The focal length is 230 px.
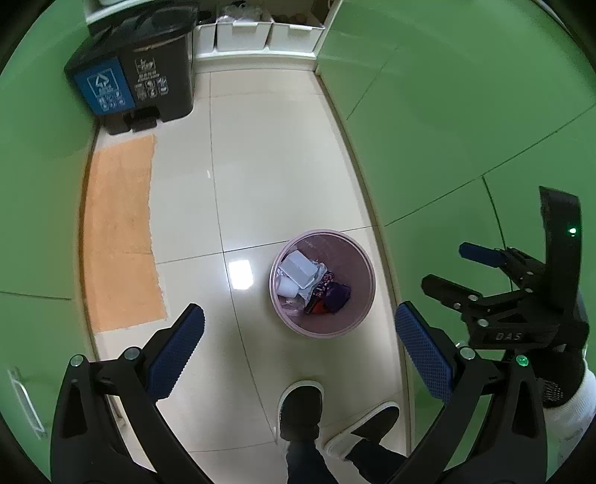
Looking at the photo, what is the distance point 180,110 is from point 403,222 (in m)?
0.798

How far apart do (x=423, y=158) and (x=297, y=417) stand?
2.358 feet

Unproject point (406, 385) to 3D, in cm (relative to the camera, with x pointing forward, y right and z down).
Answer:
(62.2, 38.4, 50.9)

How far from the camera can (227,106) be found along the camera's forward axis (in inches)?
27.43

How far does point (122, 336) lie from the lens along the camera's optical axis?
1.516 ft

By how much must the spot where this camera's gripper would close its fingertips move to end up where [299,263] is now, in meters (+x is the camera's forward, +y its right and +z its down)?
(0.358, 0.005, 0.013)

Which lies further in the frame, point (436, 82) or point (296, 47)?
point (296, 47)

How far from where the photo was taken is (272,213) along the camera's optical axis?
64.7 cm

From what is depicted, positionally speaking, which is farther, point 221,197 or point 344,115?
point 344,115

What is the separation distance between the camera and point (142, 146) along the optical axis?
592 mm

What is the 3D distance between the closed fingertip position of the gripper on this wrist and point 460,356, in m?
0.093

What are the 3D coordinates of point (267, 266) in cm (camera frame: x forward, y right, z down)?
(61.0, -8.1, 6.6)

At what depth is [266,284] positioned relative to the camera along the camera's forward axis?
599 mm

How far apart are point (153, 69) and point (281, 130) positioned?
480 millimetres

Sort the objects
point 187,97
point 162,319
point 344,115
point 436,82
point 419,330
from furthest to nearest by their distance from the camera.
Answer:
point 344,115
point 187,97
point 162,319
point 436,82
point 419,330

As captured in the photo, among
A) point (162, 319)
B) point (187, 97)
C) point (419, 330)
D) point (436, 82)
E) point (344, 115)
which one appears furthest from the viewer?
point (344, 115)

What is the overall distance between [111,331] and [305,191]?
73.1cm

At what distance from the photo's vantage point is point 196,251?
1.879 feet

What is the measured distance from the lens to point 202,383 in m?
0.493

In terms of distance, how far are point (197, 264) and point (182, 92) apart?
1.806 feet

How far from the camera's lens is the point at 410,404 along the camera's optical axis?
582 mm

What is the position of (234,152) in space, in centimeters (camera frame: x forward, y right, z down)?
(66.3, -19.7, -27.9)

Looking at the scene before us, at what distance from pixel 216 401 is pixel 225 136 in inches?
31.76

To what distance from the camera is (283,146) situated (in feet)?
2.319

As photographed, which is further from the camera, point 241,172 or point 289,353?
point 241,172

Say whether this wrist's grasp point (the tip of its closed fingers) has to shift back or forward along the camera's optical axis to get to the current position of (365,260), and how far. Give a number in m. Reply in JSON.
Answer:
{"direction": "forward", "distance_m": 0.320}

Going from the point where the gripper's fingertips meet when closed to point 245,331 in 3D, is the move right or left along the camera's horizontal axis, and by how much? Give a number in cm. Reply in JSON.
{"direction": "left", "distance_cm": 13.6}
